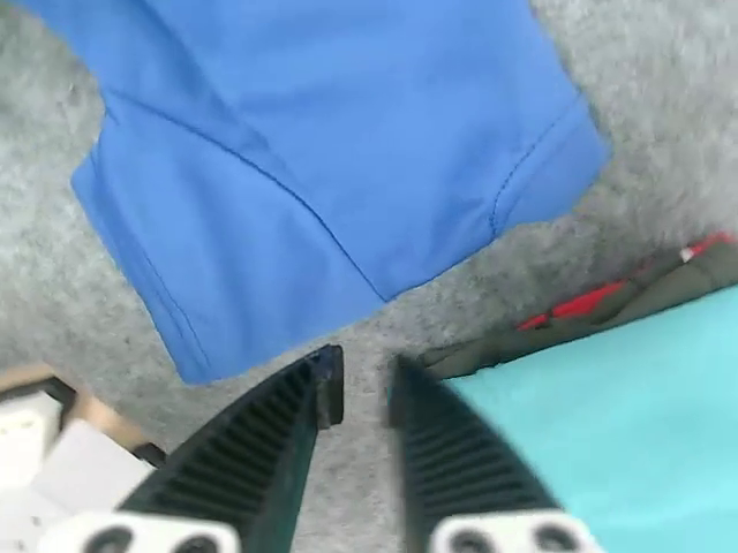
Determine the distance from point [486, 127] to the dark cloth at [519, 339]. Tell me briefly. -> Looks like 9.7 centimeters.
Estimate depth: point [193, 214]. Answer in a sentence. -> It's about 22.5 centimeters away.
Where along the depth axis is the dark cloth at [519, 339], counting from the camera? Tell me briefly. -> Around 24.1 centimeters.
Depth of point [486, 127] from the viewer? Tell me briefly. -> Somewhere near 22.9 centimeters.
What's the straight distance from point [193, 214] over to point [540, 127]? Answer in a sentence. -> The distance is about 15.7 centimeters.
